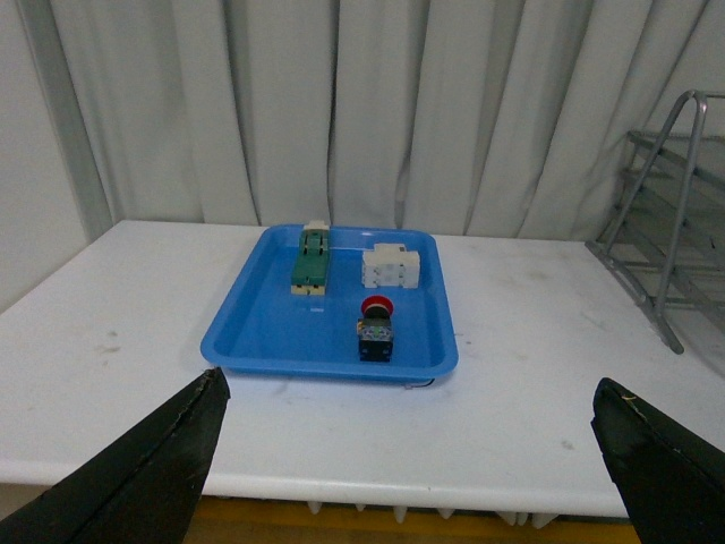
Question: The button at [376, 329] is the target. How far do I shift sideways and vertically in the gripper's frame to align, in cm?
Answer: 0.7 cm right, 21.6 cm down

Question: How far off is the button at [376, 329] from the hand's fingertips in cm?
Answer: 37.9 cm

